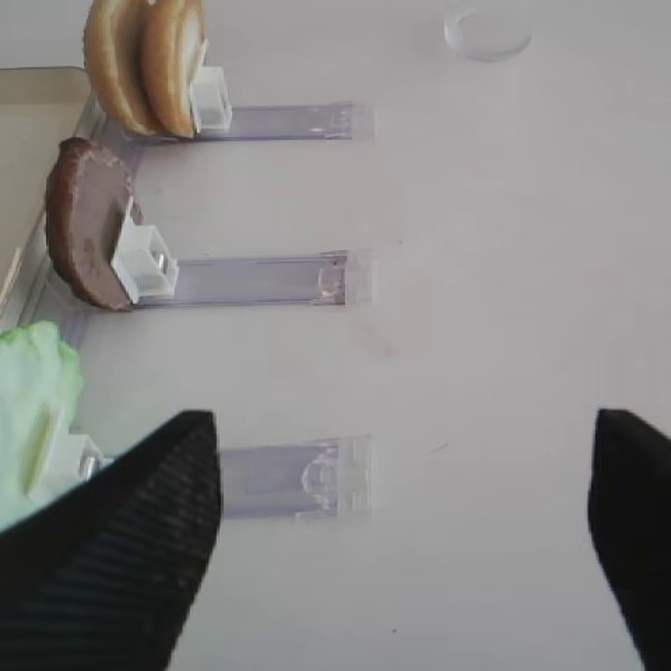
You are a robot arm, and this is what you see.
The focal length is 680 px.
Q1. How far should you strafe to line up with the lettuce near column 4, row 428 (centimetres)? Roughly is fine. Leave out the unit. Positive means right.
A1. -16

